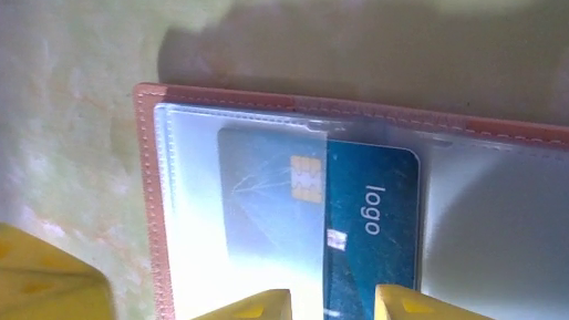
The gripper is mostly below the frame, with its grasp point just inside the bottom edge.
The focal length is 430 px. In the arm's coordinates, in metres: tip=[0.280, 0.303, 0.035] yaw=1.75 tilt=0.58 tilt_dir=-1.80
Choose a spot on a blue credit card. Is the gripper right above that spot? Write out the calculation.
Blue credit card: at (372, 179)
Where the gripper would land: (355, 285)
Error right in the picture: about 0.004 m
Error up in the picture: about 0.026 m
Picture right, in the arm's axes = (cos(yaw), sin(yaw)) = (cos(1.75), sin(1.75)) = (-0.178, 0.984)
Picture up, in the arm's axes = (-sin(yaw), cos(yaw)) = (-0.984, -0.178)
Move = error right * picture right + error up * picture up = 0.004 * (-0.178, 0.984) + 0.026 * (-0.984, -0.178) = (-0.026, -0.001) m
Goal = tip + move = (0.280, 0.303) + (-0.026, -0.001) = (0.254, 0.302) m
Distance to move = sqrt((-0.026)^2 + (-0.001)^2) = 0.026 m
Lined up (within 0.02 m)? 0.026 >= 0.02, so no
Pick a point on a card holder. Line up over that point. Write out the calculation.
Card holder: at (547, 224)
Where the gripper would land: (355, 285)
Error right in the picture: about 0.038 m
Error up in the picture: about 0.020 m
Picture right, in the arm's axes = (cos(yaw), sin(yaw)) = (cos(1.75), sin(1.75)) = (-0.178, 0.984)
Picture up, in the arm's axes = (-sin(yaw), cos(yaw)) = (-0.984, -0.178)
Move = error right * picture right + error up * picture up = 0.038 * (-0.178, 0.984) + 0.020 * (-0.984, -0.178) = (-0.026, 0.034) m
Goal = tip + move = (0.280, 0.303) + (-0.026, 0.034) = (0.254, 0.337) m
Distance to move = sqrt((-0.026)^2 + 0.034^2) = 0.043 m
Lined up to begin with (within 0.02 m)? 0.043 >= 0.02, so no
